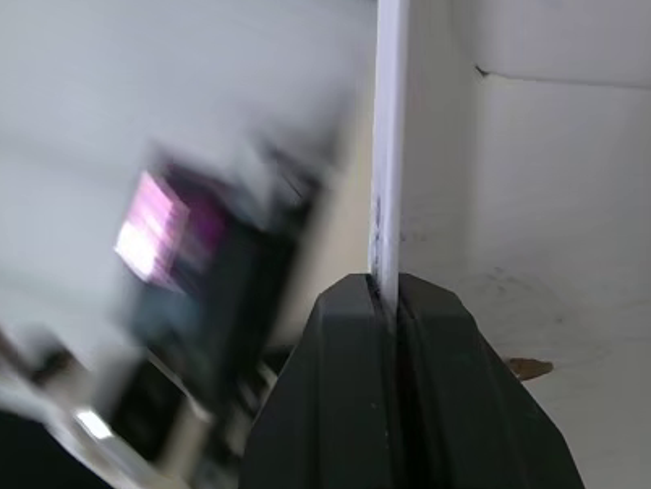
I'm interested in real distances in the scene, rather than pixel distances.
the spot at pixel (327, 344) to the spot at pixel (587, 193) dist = 6 cm.
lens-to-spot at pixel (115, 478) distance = 28 cm.
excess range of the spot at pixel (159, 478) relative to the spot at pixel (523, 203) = 17 cm.
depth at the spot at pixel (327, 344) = 7 cm.
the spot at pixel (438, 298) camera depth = 8 cm.
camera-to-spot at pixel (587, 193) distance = 11 cm.
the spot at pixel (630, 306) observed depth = 11 cm.
